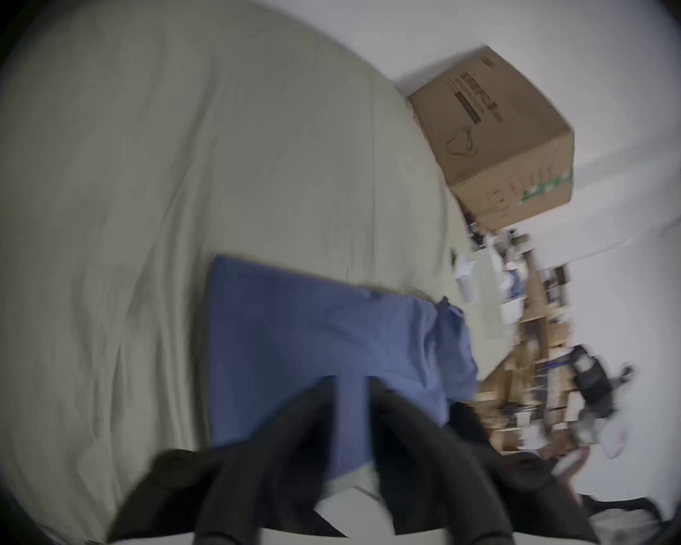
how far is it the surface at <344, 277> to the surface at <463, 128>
roughly 839 millimeters
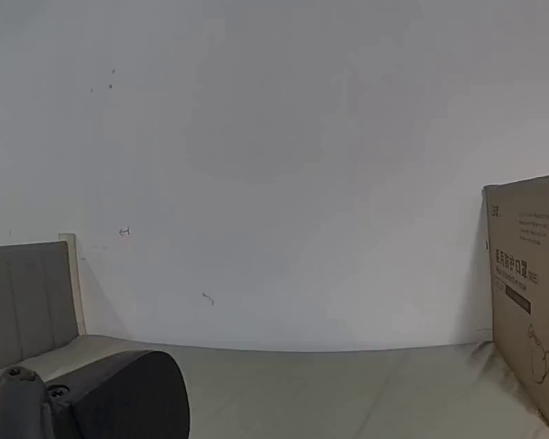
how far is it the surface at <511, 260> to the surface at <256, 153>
roughly 842 millimeters
